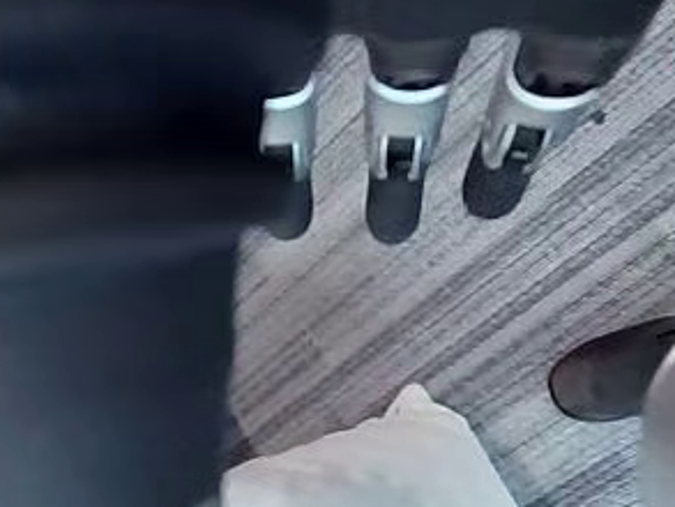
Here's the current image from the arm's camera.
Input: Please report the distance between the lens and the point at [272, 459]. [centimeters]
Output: 37.4 centimeters from the camera.
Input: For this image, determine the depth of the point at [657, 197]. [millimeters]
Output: Maybe 577 millimeters.
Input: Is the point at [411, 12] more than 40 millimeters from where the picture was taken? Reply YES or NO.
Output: YES
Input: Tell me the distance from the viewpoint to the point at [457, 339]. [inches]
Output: About 23.8 inches.
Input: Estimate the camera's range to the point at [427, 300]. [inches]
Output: About 24.5 inches.
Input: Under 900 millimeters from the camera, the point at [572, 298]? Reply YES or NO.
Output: YES
